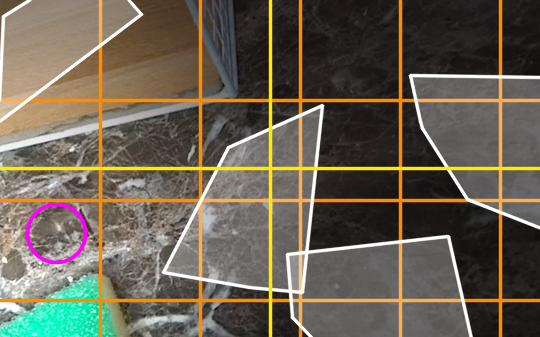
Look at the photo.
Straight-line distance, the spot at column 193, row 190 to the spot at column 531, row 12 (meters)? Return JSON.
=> {"result_m": 0.167}
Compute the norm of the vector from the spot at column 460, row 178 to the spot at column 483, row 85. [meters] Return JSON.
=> {"result_m": 0.041}
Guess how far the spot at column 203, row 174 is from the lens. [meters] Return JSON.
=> {"result_m": 0.227}
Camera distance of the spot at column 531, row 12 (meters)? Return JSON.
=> {"result_m": 0.229}
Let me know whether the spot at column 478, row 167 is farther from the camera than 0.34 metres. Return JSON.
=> {"result": false}
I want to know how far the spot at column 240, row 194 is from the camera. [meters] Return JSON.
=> {"result_m": 0.220}
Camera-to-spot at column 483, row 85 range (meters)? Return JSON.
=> {"result_m": 0.220}
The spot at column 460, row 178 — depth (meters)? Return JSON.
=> {"result_m": 0.206}
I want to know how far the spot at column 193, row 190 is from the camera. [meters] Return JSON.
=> {"result_m": 0.225}
